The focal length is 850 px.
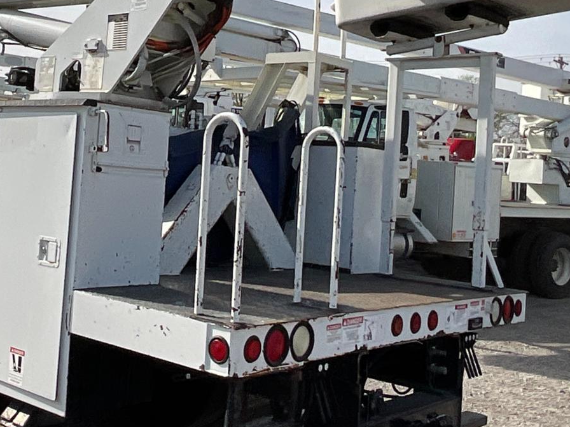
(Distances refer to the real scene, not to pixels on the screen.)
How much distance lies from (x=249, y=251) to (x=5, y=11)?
2.17m

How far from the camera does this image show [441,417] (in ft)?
13.4

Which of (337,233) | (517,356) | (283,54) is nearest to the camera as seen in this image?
(337,233)

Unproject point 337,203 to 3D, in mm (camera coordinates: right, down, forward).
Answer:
(190, -41, 3277)

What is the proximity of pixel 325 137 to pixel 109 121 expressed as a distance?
179 centimetres

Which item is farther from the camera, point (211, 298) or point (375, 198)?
point (375, 198)

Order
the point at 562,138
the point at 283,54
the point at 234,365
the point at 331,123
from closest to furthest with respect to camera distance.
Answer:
the point at 234,365, the point at 283,54, the point at 331,123, the point at 562,138

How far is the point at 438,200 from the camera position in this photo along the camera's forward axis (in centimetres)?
844

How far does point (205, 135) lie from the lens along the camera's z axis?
2.96m

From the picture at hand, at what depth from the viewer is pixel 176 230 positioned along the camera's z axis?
3975 millimetres

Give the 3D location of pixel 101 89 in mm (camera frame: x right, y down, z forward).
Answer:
(-886, -600, 4042)

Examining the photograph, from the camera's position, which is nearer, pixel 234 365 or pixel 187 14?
pixel 234 365

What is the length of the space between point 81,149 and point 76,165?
66 mm

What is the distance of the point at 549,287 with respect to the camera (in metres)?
13.3

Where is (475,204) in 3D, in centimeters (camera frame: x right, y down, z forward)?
(92, -5, 443)

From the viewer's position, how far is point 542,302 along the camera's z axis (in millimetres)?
13046

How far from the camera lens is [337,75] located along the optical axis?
707 cm

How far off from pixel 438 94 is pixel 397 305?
11.5 m

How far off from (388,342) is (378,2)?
186 cm

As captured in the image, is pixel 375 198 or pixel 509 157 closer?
pixel 375 198

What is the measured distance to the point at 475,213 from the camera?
14.6ft

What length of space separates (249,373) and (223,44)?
8.61 metres

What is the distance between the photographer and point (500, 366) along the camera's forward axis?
8427 millimetres
